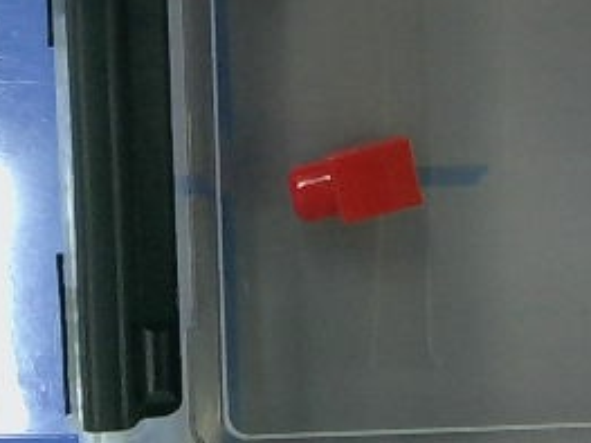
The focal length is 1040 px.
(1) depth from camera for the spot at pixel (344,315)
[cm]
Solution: around 51.4 cm
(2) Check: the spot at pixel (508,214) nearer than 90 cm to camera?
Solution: yes
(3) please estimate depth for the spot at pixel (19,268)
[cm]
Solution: around 50.1 cm
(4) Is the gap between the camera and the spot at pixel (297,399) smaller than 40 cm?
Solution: no
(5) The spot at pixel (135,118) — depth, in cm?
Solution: around 32.7 cm
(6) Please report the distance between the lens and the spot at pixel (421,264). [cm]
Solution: around 51.2 cm
